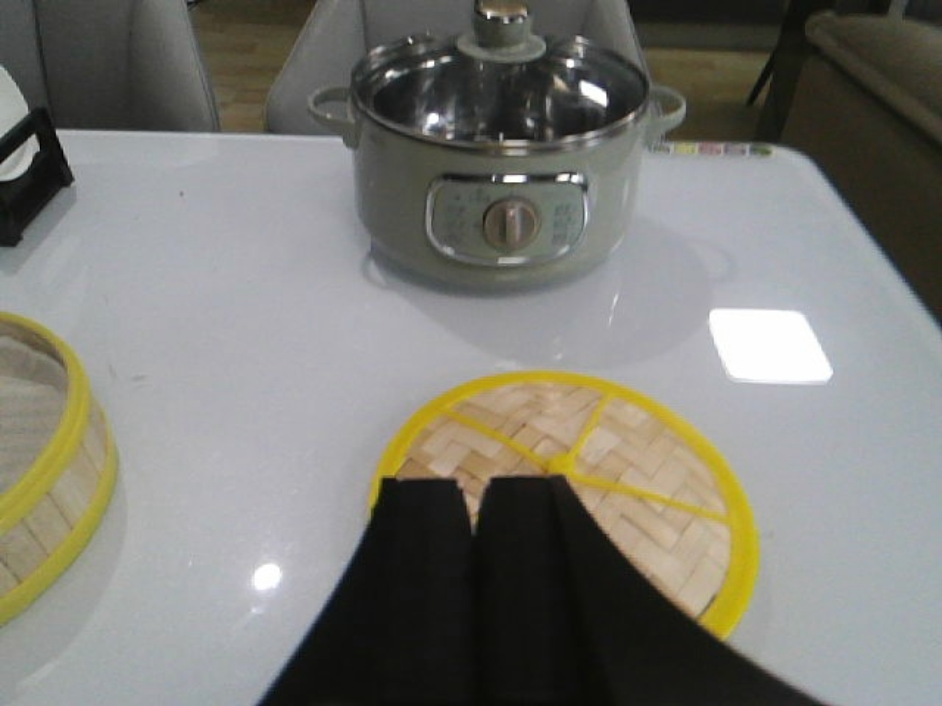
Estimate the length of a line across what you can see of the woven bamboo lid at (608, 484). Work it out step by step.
Physical size ≈ 21.4 cm
Opposite edges: (423, 407), (757, 547)
Size in the image = √((757 − 423)² + (547 − 407)²) = 362 px
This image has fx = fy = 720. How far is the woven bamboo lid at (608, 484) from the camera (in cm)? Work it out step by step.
Distance = focal length × physical size / size in the image = 720 × 21.4 / 362 = 42.6 cm
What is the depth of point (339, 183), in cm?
73.2
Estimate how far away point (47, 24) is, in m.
0.89
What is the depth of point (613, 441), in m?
0.44
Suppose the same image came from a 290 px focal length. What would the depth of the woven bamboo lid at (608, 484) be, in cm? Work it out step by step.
Distance = focal length × physical size / size in the image = 290 × 21.4 / 362 = 17.1 cm
